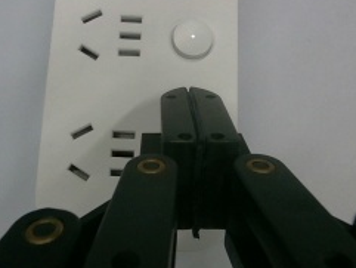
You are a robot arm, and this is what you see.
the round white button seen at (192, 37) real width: 1.5 cm
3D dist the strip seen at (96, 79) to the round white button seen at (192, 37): 3.8 cm
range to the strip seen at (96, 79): 11.7 cm
